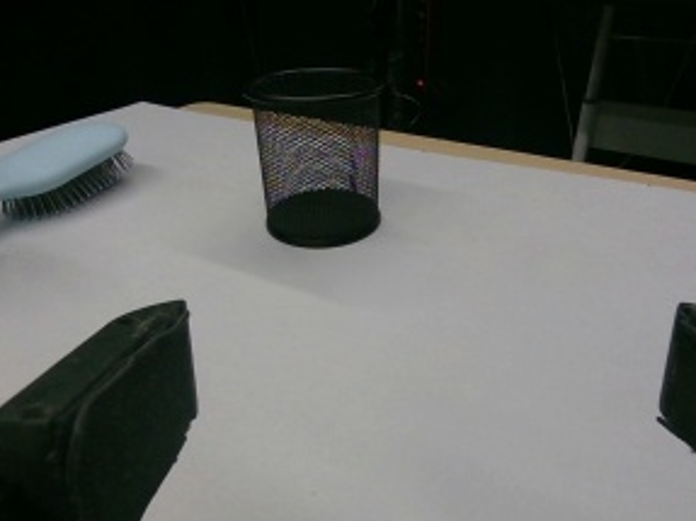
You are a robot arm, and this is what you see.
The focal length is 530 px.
Q1. What size is the cup @ (314, 102) along its longest edge?
1) 439 mm
2) 120 mm
3) 229 mm
4) 62 mm
A1. 2

Q2. If I'm looking through this camera, how far away is the cup @ (314, 102)?
1) 298 mm
2) 165 mm
3) 50 mm
4) 91 mm
A2. 1

Q3. Do you know how wide the cup @ (314, 102) is?
1) 74 mm
2) 9 mm
3) 19 mm
4) 37 mm
A3. 1

Q4. How far do you reckon the cup @ (314, 102) is from the brush @ (61, 170)?
1) 222 mm
2) 147 mm
A4. 1

